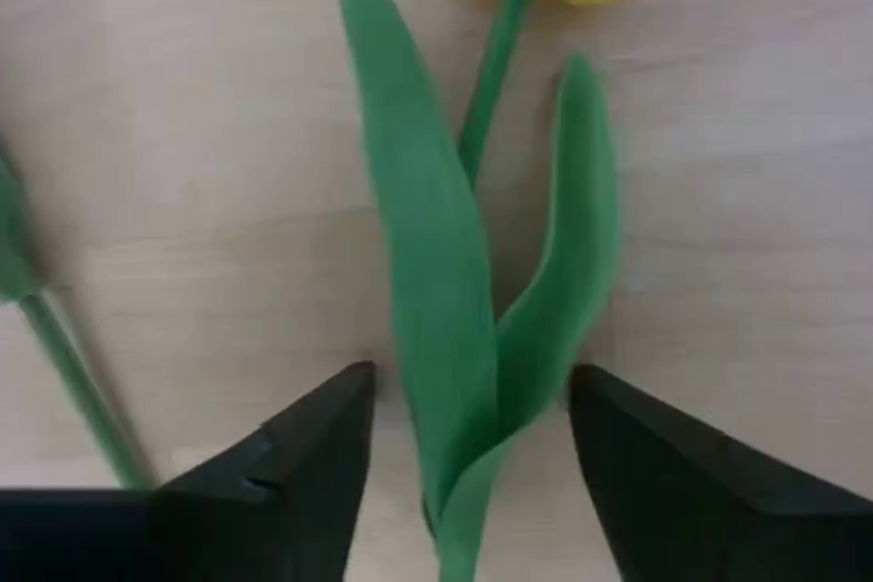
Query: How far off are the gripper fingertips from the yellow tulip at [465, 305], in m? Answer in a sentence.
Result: The distance separating the yellow tulip at [465, 305] from the fingertips is 0.028m.
